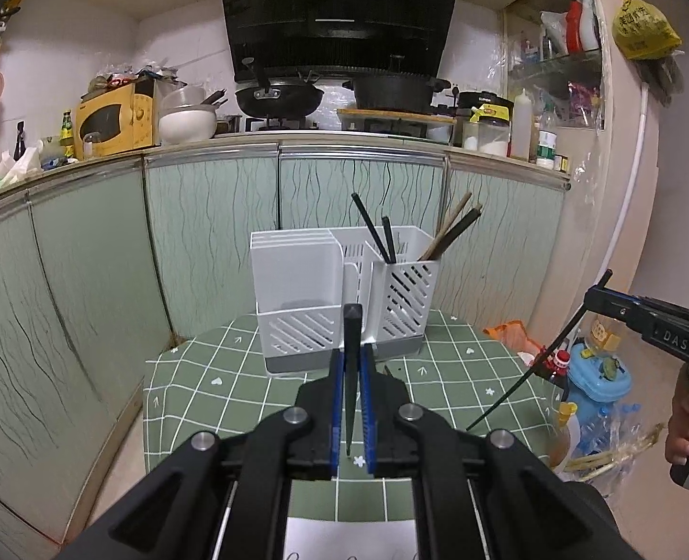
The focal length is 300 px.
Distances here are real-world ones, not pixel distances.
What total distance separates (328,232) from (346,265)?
61 millimetres

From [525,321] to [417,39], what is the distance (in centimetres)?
117.4

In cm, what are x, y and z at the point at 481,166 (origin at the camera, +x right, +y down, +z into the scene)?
(37.4, -31.3, 70.4)

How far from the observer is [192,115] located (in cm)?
66.0

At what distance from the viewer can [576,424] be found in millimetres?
538

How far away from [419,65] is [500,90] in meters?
0.44

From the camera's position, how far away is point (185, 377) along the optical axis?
35.4 centimetres

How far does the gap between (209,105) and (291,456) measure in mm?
916

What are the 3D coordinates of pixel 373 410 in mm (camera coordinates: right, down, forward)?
(8, 38, 80)

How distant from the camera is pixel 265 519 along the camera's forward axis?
4.0 centimetres

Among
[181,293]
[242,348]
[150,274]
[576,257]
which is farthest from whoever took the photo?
[181,293]

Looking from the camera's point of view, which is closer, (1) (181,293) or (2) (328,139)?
(2) (328,139)

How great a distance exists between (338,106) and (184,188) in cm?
77.9

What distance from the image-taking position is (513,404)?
34.5 centimetres

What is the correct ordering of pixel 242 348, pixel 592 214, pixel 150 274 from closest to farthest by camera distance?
pixel 242 348
pixel 592 214
pixel 150 274

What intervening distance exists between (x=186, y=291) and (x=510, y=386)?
0.95 m

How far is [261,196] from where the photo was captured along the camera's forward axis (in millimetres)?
764

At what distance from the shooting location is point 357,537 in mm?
195

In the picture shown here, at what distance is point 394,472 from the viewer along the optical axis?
6.3cm

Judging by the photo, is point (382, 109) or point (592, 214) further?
point (382, 109)

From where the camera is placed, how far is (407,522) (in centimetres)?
20.9

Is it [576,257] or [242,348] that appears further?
[576,257]

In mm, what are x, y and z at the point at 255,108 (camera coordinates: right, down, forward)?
(-300, -581, 844)
